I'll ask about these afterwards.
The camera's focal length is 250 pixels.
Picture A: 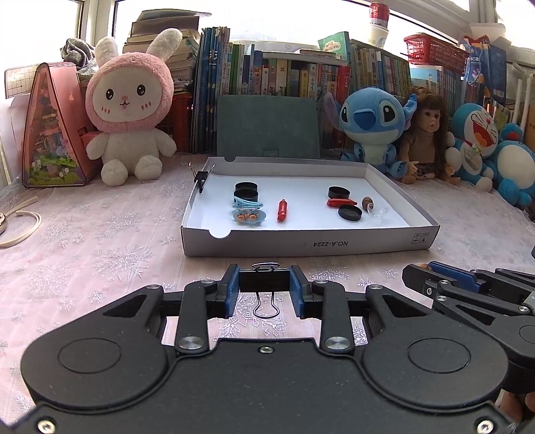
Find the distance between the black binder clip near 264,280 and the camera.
around 143 mm

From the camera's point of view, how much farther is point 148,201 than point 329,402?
around 293 mm

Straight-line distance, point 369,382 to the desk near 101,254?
around 275 mm

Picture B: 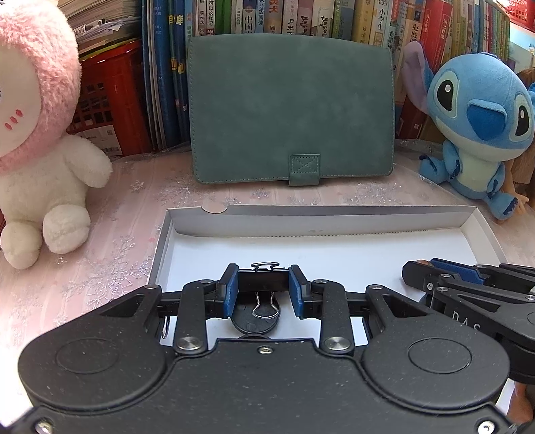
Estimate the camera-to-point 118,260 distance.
around 180 mm

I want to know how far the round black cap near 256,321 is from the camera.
around 148 mm

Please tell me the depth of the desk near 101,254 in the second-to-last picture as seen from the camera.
around 227 mm

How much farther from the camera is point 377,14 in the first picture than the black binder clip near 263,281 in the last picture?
382 mm

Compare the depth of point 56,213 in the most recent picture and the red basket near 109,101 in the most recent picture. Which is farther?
the red basket near 109,101 in the most recent picture

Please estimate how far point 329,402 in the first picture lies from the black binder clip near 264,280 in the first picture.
around 105 mm

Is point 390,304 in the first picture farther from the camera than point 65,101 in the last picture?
nope

